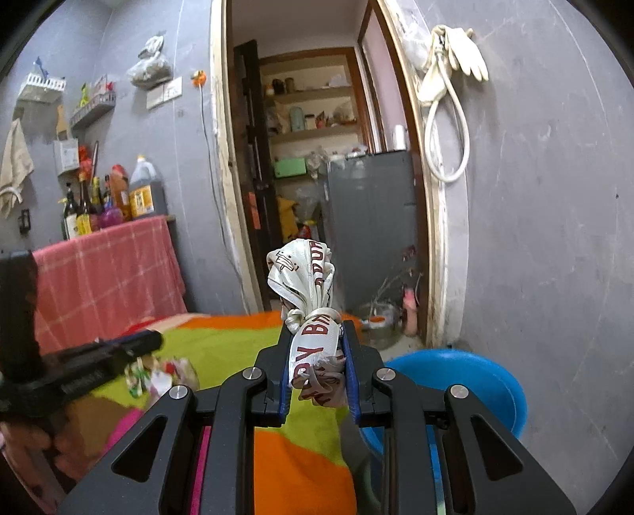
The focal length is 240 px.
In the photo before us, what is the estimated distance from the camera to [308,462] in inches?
6.47

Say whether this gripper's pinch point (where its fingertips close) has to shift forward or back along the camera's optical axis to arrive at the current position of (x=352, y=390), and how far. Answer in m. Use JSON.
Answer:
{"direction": "back", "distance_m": 0.054}

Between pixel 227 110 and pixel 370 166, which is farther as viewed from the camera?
pixel 370 166

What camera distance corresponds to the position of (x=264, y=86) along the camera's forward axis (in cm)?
172.3

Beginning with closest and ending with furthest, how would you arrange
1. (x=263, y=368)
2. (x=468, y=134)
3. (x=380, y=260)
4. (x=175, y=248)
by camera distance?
(x=263, y=368), (x=468, y=134), (x=175, y=248), (x=380, y=260)

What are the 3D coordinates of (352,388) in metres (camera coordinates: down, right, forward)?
(0.042, 0.013, 0.075)

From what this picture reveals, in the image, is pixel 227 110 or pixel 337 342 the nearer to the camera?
pixel 337 342

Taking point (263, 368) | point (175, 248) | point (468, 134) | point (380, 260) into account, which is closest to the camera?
point (263, 368)

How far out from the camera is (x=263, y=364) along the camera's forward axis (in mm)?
85

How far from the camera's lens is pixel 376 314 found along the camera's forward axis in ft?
3.686

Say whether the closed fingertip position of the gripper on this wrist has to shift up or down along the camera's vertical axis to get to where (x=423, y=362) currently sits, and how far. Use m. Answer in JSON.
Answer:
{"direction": "down", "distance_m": 0.145}

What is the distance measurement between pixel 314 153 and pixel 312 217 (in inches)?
23.11

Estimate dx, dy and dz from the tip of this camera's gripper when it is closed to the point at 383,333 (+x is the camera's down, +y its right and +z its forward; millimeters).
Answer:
(269, 305, 885)

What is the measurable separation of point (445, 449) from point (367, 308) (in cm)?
113.8

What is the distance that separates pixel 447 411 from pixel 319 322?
2.56 inches

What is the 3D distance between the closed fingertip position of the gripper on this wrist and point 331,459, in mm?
173

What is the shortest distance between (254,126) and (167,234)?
3.649ft

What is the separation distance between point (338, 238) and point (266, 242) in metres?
0.629

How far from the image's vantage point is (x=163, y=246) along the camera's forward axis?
2.232ft

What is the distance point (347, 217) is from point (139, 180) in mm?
921

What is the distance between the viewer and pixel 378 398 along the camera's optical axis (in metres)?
0.068

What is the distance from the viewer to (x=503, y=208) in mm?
538

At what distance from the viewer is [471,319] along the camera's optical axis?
802 mm

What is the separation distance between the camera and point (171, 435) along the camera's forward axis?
4.5 cm

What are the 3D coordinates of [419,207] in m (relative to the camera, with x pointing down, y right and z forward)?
(-0.222, 0.413, 0.883)

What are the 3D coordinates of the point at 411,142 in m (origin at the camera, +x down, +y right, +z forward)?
(-0.474, 0.378, 0.810)

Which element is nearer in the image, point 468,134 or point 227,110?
point 468,134
